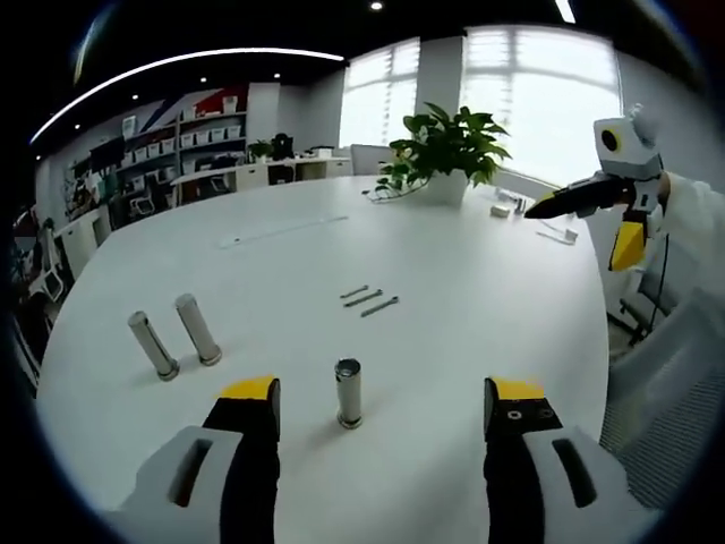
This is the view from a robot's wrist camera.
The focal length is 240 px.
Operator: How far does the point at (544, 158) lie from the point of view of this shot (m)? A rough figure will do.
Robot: Roughly 1.7 m.
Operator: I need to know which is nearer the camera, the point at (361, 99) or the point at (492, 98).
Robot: The point at (492, 98).
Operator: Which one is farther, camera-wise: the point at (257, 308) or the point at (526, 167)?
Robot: The point at (526, 167).
